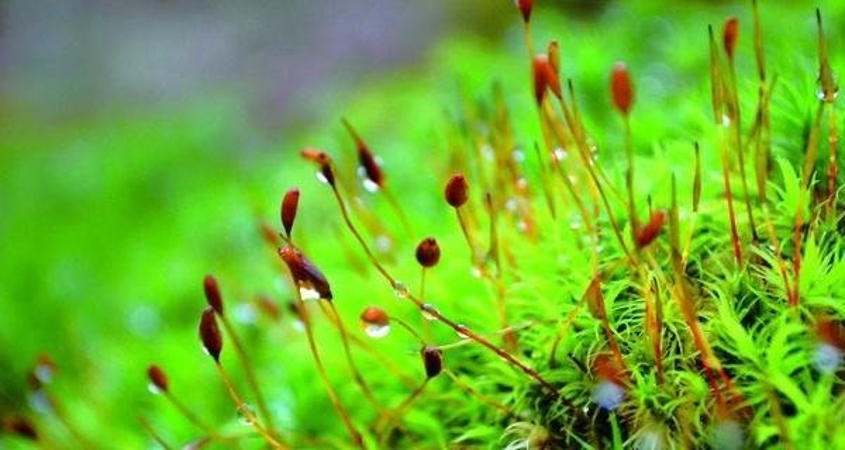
How long is the slender stalk at pixel x=445, y=319 from one end to the other? Answer in a sentence.
The maximum extent of the slender stalk at pixel x=445, y=319 is roughly 0.7 inches.
camera to the brown spore capsule at pixel x=210, y=333 distance pls
Answer in a sentence.
The photo places the brown spore capsule at pixel x=210, y=333 at a depth of 2.5 inches.
